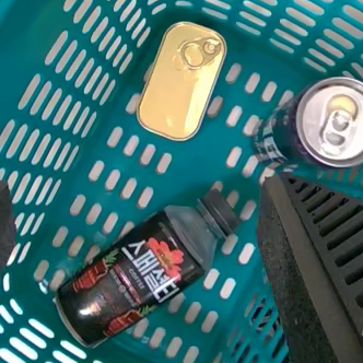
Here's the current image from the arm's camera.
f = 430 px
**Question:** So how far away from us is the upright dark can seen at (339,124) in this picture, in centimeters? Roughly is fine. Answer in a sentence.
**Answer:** From the lens, the upright dark can seen at (339,124) is about 26 cm away.

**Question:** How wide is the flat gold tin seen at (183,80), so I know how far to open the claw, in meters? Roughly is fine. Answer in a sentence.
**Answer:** To fit around the flat gold tin seen at (183,80), the fingers should spread 0.06 m.

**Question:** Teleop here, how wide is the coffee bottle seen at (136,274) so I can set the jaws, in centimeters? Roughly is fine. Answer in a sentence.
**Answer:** To grasp the coffee bottle seen at (136,274), the gripper must open about 6 cm.

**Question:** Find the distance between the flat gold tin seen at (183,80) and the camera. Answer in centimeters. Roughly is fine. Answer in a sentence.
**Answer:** The flat gold tin seen at (183,80) has a depth from the camera of 37 cm.

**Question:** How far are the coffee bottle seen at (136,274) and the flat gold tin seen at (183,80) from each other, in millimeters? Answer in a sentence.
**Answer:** The distance from the coffee bottle seen at (136,274) to the flat gold tin seen at (183,80) is 165 mm.

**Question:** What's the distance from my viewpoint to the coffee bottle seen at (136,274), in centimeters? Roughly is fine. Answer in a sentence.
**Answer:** The camera sees the coffee bottle seen at (136,274) at a depth of 34 cm.

